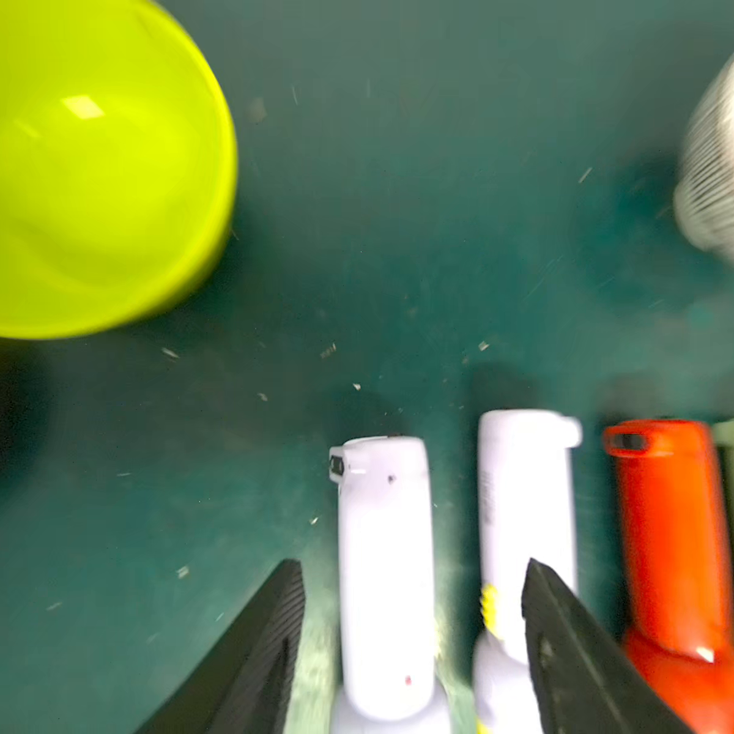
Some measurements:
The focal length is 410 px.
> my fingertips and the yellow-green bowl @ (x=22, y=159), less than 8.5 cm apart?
No.
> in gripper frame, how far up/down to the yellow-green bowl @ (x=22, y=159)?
7.9 cm up.
